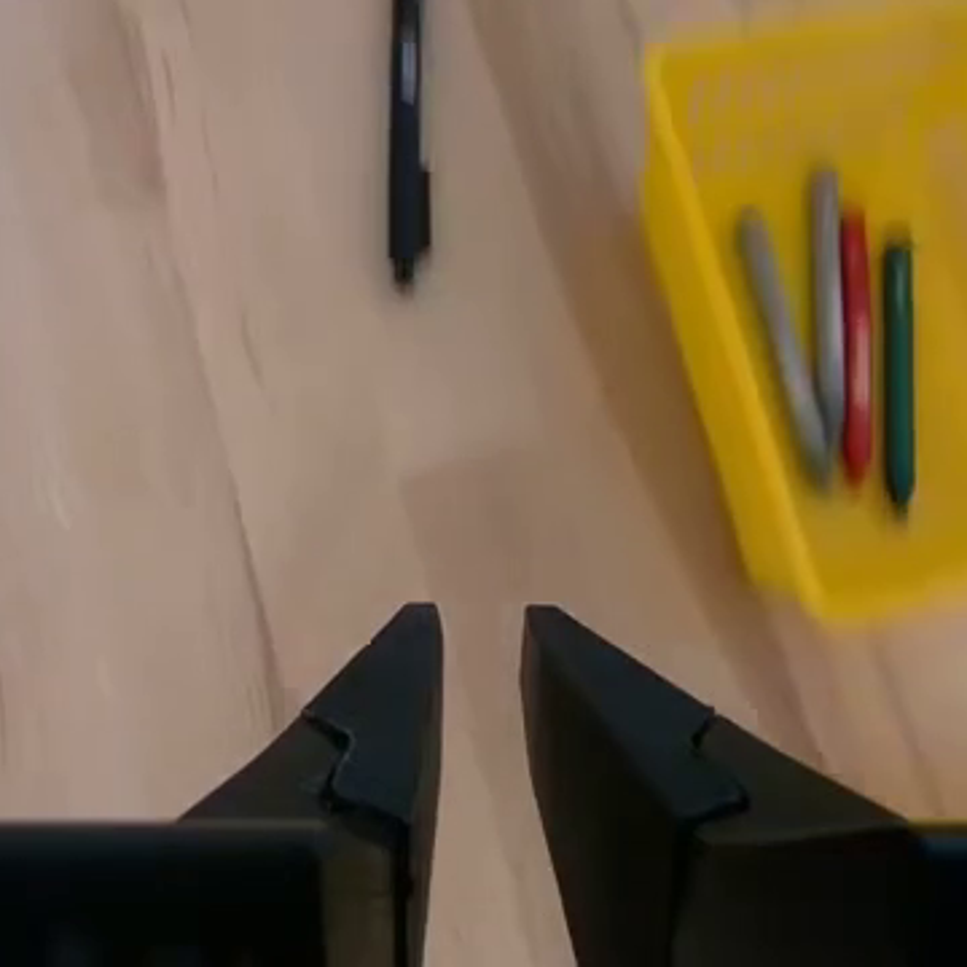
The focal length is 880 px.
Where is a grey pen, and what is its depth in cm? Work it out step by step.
Position in the image: (750, 229)
Endpoints: (744, 209), (824, 483)
Size in pixels = √((824 - 744)² + (483 - 209)²) = 285 px
Real size ≈ 8.7 cm
Depth = focal length · real size / size in pixels = 880 · 8.7 / 285 = 26.9 cm
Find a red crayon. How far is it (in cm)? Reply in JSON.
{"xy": [852, 226], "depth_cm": 26.5}
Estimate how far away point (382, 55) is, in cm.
28.4
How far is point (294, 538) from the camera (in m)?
0.249
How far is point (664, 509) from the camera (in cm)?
25.3
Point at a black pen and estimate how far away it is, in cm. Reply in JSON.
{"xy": [409, 178], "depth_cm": 26.9}
